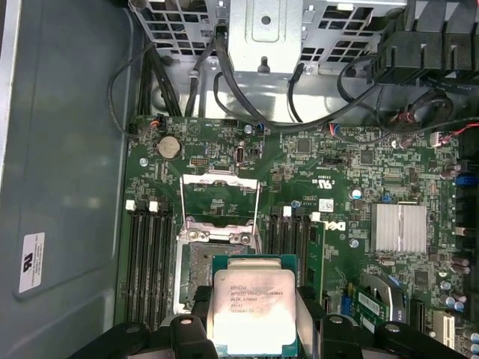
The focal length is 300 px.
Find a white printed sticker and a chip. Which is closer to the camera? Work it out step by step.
White printed sticker: at (34, 242), depth ≈ 16.0 cm
Chip: at (303, 147), depth ≈ 27.2 cm
Depths: 16.0 < 27.2
Closer to the camera: white printed sticker
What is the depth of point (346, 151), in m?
0.272
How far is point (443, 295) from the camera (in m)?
0.260
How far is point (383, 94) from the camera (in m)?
0.280
